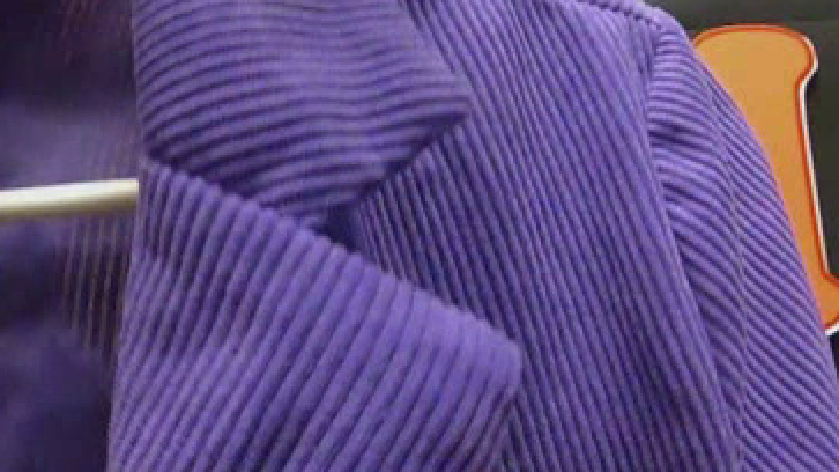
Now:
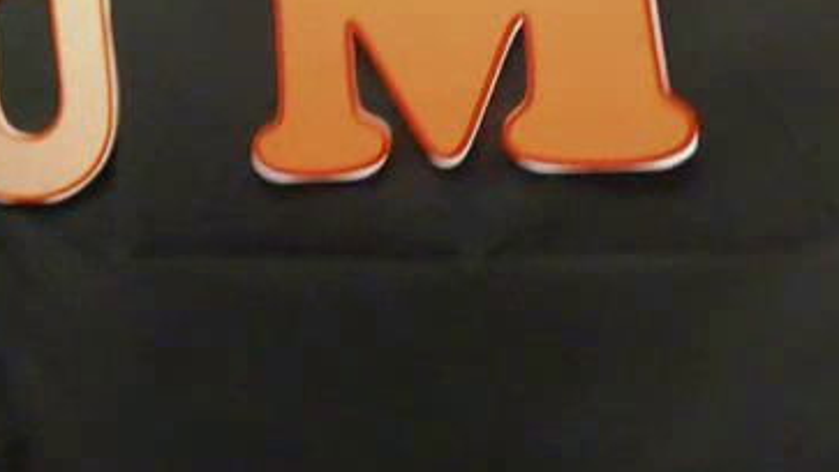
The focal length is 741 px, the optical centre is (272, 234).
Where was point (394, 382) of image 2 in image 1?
out of view
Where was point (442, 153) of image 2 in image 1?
hidden
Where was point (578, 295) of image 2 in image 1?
hidden
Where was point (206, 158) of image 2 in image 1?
hidden
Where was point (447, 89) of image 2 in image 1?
hidden
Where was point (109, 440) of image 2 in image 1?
out of view
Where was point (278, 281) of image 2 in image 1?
hidden
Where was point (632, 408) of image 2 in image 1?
out of view
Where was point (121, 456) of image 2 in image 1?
out of view
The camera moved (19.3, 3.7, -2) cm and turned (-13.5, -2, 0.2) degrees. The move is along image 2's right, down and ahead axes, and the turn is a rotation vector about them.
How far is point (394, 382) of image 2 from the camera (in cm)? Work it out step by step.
Match in image 1: out of view, so can't triangulate
Depth by eye ≈ 63.7 cm
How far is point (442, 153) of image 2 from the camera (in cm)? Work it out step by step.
Match in image 1: hidden, so can't triangulate
Depth by eye ≈ 59.5 cm
